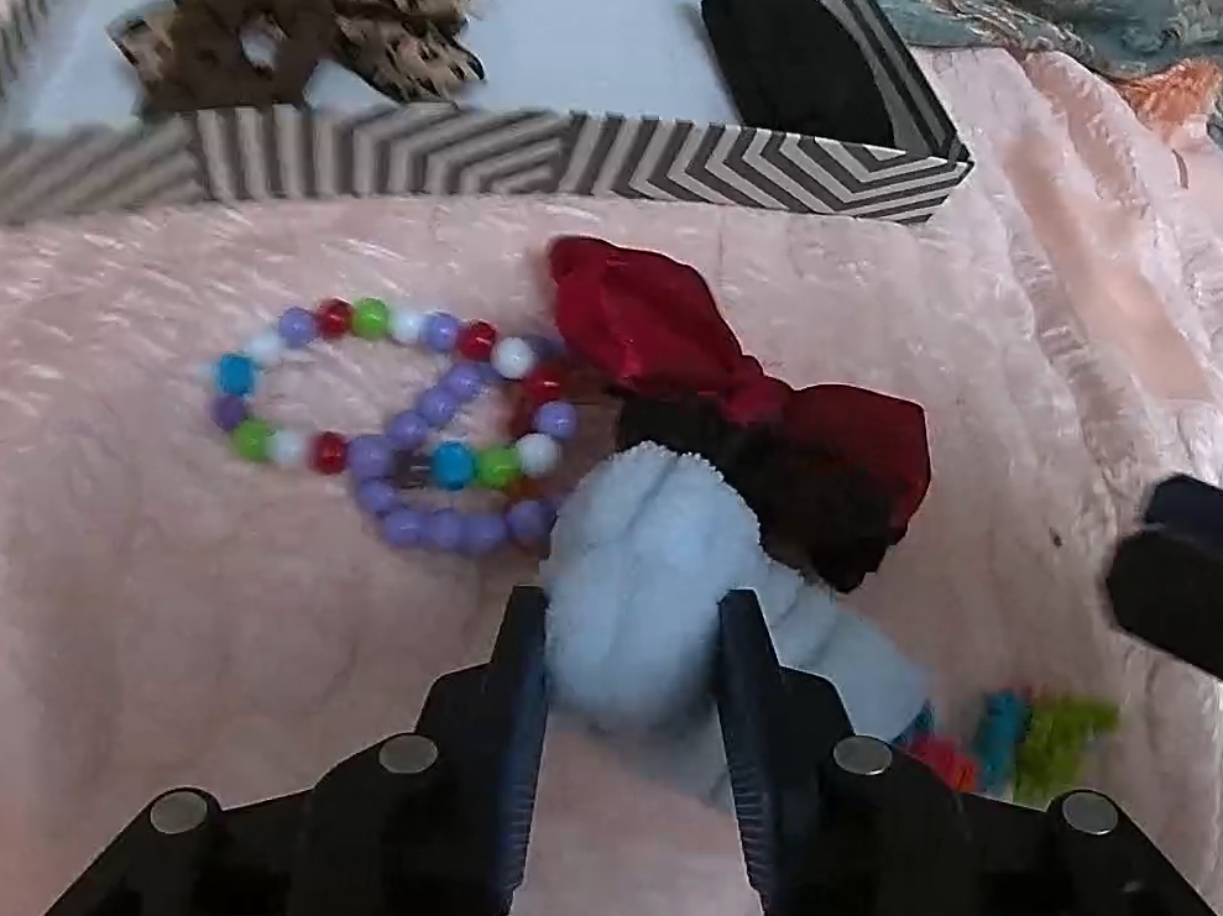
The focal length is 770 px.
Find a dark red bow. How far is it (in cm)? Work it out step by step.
Pixel: (634, 314)
Endpoints: (554, 280), (929, 466)
Size in the image = √((929 − 554)² + (466 − 280)²) = 419 px
Physical size ≈ 9.3 cm
Distance from the camera = focal length × physical size ÷ size in the image = 770 × 9.3 ÷ 419 = 17.1 cm
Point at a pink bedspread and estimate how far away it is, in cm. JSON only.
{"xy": [16, 665], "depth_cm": 11.3}
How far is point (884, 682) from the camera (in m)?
0.138
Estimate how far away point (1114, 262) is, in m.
0.315
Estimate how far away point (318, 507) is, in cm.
15.4
